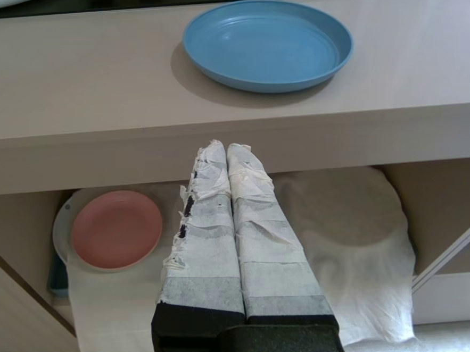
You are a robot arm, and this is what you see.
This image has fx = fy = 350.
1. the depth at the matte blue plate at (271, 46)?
Around 0.446 m.
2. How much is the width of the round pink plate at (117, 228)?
Around 0.198 m.
